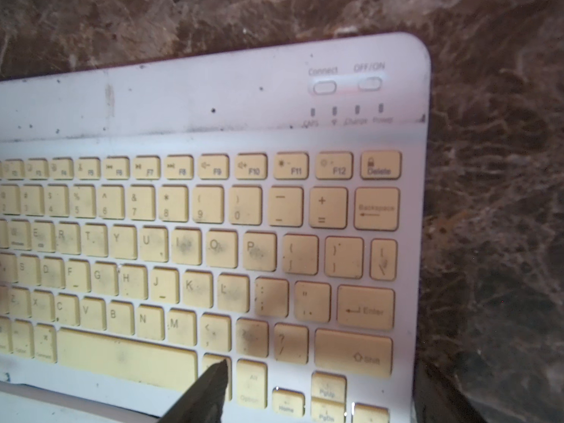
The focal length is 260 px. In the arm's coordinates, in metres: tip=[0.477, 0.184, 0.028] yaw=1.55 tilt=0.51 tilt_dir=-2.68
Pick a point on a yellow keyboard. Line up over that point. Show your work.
Yellow keyboard: pixel (194, 113)
Where the gripper would land: (321, 371)
Offset right in the image ≈ -0.055 m
Offset up in the image ≈ 0.095 m
Image right, in the arm's axes = (cos(yaw), sin(yaw)) = (cos(1.55), sin(1.55)) = (0.021, 1.000)
Image up, in the arm's axes = (-sin(yaw), cos(yaw)) = (-1.000, 0.021)
Move = offset right * image right + offset up * image up = -0.055 * (0.021, 1.000) + 0.095 * (-1.000, 0.021) = (-0.096, -0.053) m
Target = tip + move = (0.477, 0.184) + (-0.096, -0.053) = (0.381, 0.131) m
Distance to move = sqrt((-0.096)^2 + (-0.053)^2) = 0.110 m
Already lined up (within 0.02 m)? 0.110 >= 0.02, so no
